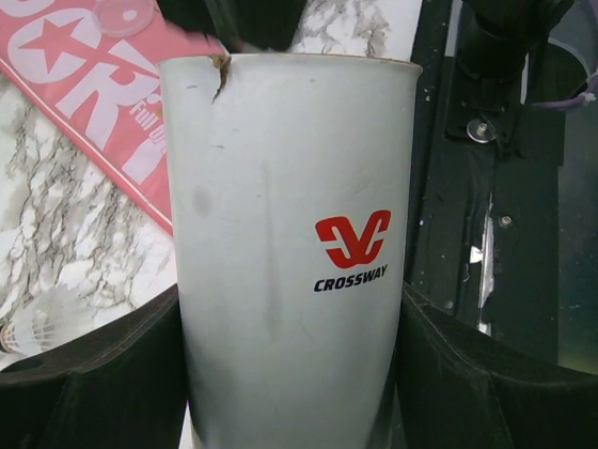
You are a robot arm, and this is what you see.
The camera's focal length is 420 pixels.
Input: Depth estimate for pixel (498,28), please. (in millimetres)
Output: ~374 mm
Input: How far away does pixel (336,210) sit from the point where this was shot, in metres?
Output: ~0.087 m
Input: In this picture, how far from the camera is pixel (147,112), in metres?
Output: ~0.420 m
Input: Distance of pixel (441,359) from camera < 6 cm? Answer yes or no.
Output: no
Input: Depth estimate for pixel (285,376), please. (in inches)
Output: ~3.7 in
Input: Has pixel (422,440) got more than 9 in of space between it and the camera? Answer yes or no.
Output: no
